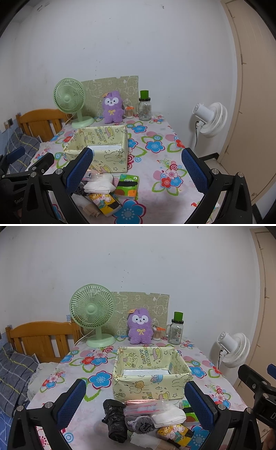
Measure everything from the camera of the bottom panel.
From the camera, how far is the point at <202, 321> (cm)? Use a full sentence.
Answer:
The depth of the point at <202, 321> is 77.7 centimetres.
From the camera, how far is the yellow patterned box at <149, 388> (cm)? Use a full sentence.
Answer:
The depth of the yellow patterned box at <149, 388> is 25.9 centimetres.
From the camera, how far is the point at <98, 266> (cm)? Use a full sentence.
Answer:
The depth of the point at <98, 266> is 60.6 centimetres.
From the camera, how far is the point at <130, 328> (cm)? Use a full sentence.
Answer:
The depth of the point at <130, 328> is 66.9 centimetres.
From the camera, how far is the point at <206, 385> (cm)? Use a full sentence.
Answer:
The depth of the point at <206, 385> is 34.1 centimetres.
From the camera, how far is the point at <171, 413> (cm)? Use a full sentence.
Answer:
The depth of the point at <171, 413> is 20.6 centimetres.
